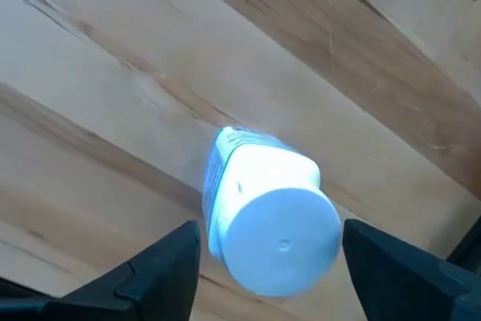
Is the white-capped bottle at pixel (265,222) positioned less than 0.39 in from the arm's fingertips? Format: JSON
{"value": false}
